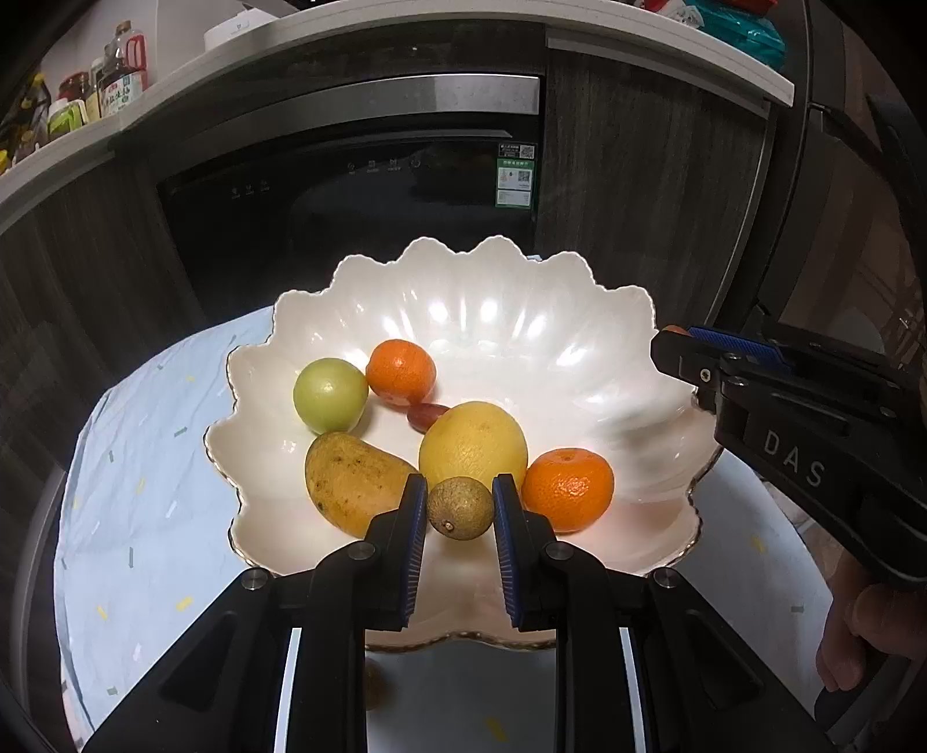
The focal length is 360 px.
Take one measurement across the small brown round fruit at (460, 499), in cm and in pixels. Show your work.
Real size: about 2.0 cm
Edges: (460, 476), (460, 540)
Apparent size = 540 - 476 = 64 px
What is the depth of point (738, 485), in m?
0.184
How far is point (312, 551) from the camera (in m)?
0.144
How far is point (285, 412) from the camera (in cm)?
20.3
